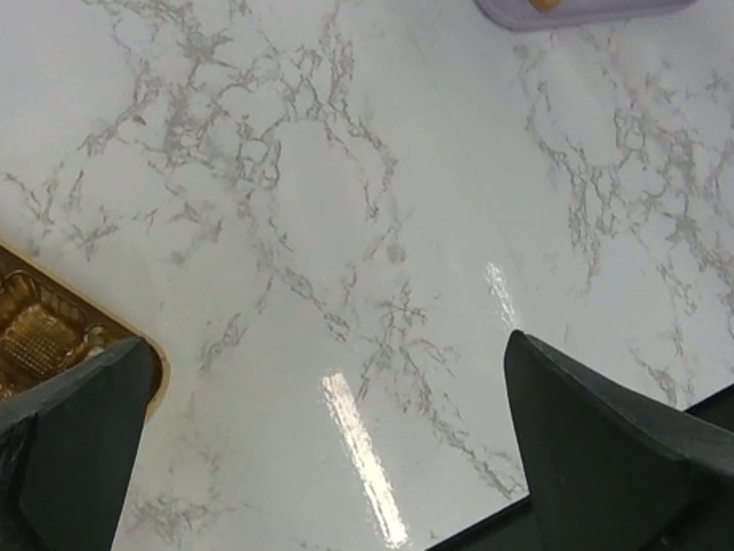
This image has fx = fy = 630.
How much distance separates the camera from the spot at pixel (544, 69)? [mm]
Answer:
I'd say 473 mm.
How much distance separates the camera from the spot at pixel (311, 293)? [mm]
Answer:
I'd say 375 mm.
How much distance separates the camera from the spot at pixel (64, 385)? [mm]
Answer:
I'd say 106 mm.
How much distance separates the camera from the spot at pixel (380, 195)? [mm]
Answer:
I'd say 405 mm.
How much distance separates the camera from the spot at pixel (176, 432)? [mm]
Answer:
I'd say 332 mm.
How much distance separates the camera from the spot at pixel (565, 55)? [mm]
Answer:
I'd say 482 mm.
